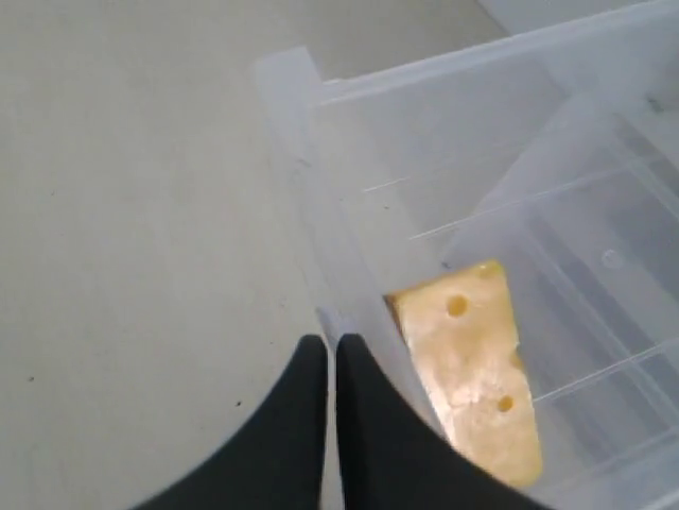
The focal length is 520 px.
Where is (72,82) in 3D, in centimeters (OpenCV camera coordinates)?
(-19.0, -10.8, 37.9)

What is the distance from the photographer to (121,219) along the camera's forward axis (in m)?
0.323

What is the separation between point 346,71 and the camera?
46.7cm

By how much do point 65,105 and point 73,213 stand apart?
93 millimetres

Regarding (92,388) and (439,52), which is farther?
(439,52)

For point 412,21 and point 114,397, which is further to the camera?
point 412,21

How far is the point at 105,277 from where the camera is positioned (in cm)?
29.9

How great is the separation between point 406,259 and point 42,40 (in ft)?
1.035

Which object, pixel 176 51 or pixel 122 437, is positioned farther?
pixel 176 51

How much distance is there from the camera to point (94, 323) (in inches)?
11.10

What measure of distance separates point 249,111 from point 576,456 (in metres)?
0.320

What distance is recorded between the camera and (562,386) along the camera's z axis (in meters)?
0.325

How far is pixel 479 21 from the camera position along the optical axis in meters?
0.578

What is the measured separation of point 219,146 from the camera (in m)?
0.378

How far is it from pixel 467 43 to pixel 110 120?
0.361 metres

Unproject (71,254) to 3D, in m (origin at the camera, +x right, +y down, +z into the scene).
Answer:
(-0.153, 0.012, 0.302)

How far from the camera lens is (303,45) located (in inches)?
18.63
